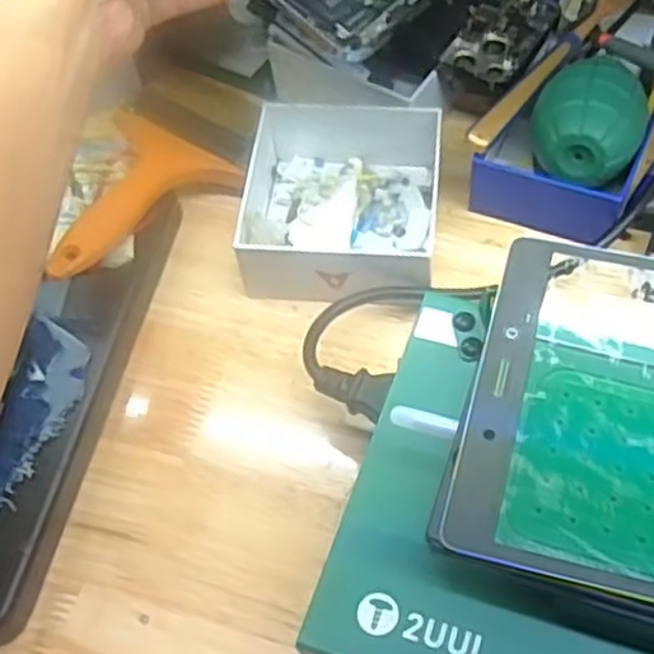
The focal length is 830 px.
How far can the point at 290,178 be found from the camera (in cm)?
49.6

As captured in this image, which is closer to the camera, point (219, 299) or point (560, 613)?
point (560, 613)

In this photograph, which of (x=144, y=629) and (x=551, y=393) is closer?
(x=551, y=393)

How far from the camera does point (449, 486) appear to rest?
0.25 m

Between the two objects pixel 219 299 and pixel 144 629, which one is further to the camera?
pixel 219 299

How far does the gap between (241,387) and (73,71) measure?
17.1 cm

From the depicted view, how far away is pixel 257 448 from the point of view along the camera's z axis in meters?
0.41

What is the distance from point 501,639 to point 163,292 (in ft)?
0.92

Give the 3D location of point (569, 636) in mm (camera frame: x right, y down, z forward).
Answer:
(79, 101, 266)

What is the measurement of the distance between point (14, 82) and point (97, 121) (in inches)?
7.03

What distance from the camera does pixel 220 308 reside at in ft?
1.50

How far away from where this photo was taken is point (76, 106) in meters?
0.35

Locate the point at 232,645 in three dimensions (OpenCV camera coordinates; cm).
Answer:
(-4.2, 14.1, 36.9)

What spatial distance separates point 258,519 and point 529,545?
18.0 centimetres

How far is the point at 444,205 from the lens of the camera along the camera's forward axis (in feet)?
1.57

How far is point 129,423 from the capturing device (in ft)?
1.43

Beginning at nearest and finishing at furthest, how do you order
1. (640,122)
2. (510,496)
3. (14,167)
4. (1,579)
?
1. (510,496)
2. (14,167)
3. (1,579)
4. (640,122)

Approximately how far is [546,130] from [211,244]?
196 mm

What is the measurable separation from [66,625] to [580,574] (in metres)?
0.25

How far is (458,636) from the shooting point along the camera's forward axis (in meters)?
0.27

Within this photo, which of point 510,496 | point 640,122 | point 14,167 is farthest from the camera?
point 640,122

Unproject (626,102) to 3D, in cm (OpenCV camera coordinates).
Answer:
(15.3, -11.5, 42.2)

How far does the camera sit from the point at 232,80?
1.759 ft
